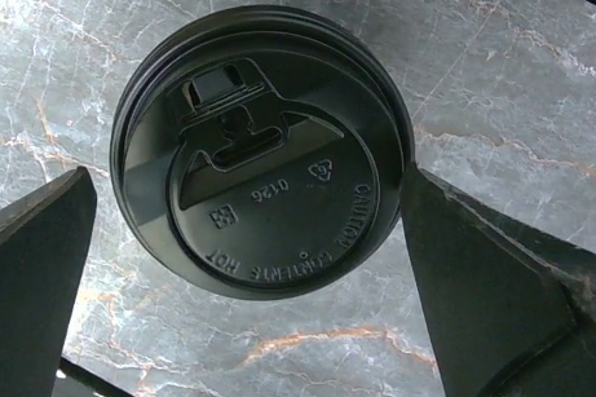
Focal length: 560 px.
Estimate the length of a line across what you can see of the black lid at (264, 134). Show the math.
True size ≈ 8.5 cm
Opposite edges: (225, 293), (295, 10)
Apparent size = √((295 − 225)² + (293 − 10)²) = 292 px
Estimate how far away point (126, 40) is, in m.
0.246
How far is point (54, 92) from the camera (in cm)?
25.3
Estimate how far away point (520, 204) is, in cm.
27.6
